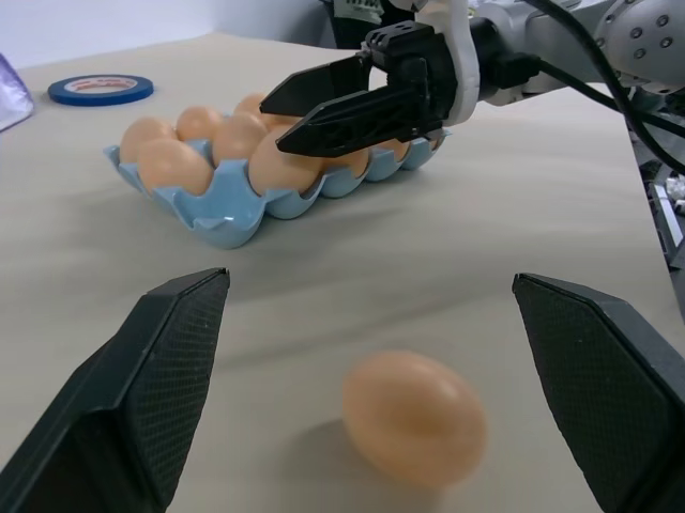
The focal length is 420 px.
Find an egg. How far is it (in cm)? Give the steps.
Position in the image: (415, 417)
Opposite edges: (360, 364), (470, 474)
Apparent size = sqrt((470 - 360)^2 + (474 - 364)^2) = 156 px
Real size ≈ 4.8 cm
Distance = focal length * real size / apparent size = 420 * 4.8 / 156 = 12.9 cm
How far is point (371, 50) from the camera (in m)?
0.254
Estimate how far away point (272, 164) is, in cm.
25.1
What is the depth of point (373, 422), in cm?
13.0
